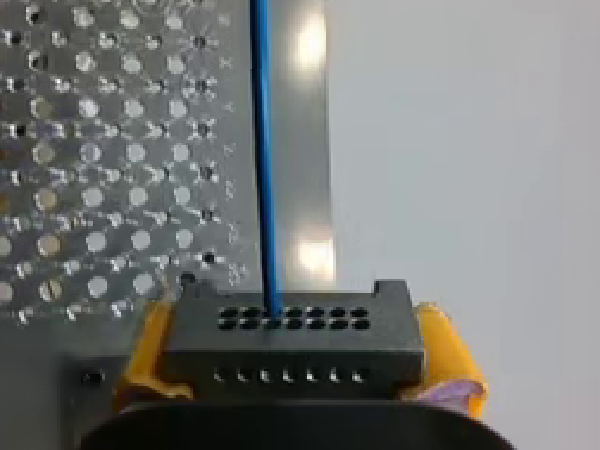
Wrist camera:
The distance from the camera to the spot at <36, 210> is 0.313 m.
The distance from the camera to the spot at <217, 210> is 0.334 m.
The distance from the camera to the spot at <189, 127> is 0.330 m.
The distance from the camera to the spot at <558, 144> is 0.386 m.
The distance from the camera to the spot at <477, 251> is 0.381 m.
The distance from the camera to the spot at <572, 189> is 0.389 m.
